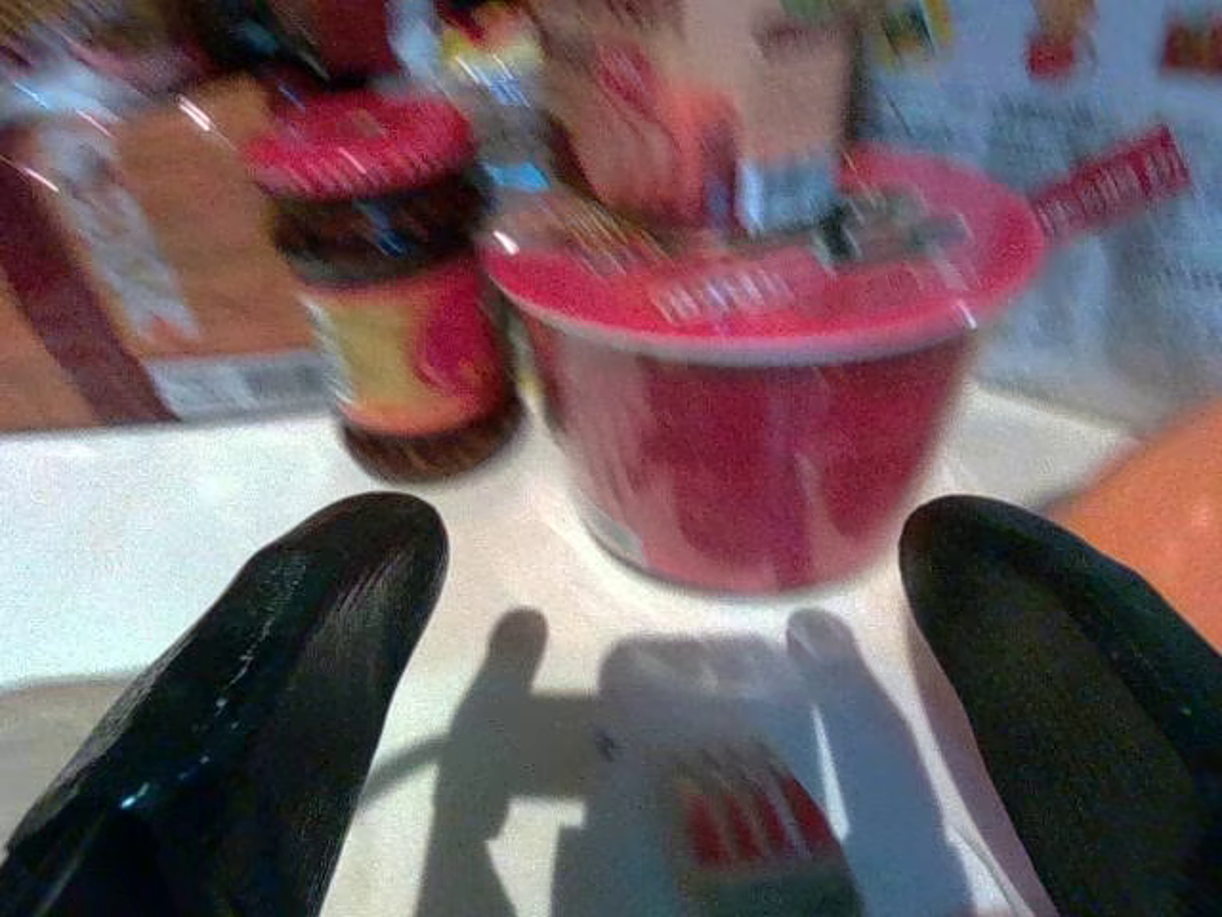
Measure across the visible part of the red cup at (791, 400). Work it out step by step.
Actual span ≈ 8.4 cm
Edge pixels: (763, 248), (825, 581)
Apparent span = √((825 − 763)² + (581 − 248)²) = 339 px
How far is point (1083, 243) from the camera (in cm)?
21.5
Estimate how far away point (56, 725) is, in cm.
18.8
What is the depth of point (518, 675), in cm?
19.1
